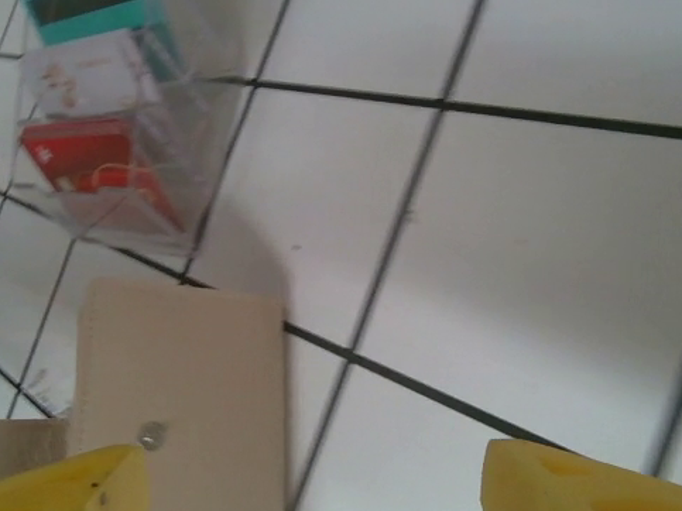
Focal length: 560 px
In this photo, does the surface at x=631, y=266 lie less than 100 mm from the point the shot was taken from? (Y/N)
N.
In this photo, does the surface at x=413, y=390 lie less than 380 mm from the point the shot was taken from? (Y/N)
Y.
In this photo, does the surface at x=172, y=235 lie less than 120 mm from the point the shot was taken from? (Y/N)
N.
